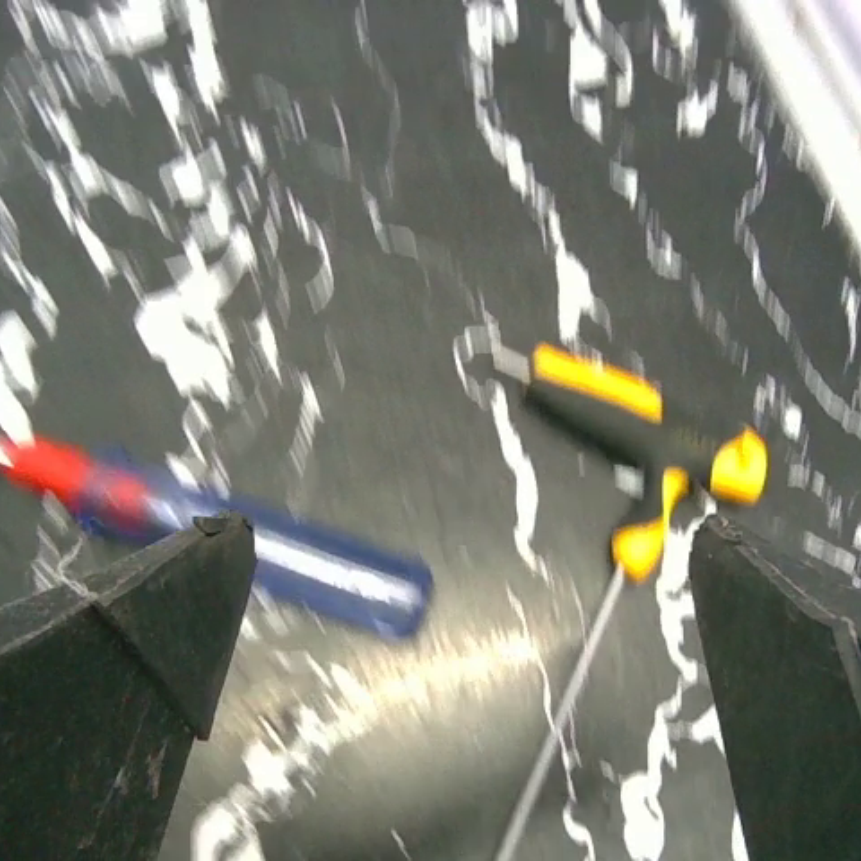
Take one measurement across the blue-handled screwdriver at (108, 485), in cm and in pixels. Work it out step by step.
Real size ≈ 2.0 cm
Opposite edges: (93, 529), (118, 460)
Apparent size = √((118 - 93)² + (529 - 460)²) = 73 px
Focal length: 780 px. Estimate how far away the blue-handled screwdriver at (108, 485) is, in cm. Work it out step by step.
Distance from the camera = focal length · real size / apparent size = 780 · 2.0 / 73 = 21.4 cm
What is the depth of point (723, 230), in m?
0.282
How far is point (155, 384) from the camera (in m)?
0.236
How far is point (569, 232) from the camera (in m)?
0.275
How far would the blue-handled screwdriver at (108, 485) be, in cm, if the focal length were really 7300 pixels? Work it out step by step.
Distance from the camera = focal length · real size / apparent size = 7300 · 2.0 / 73 = 200.0 cm
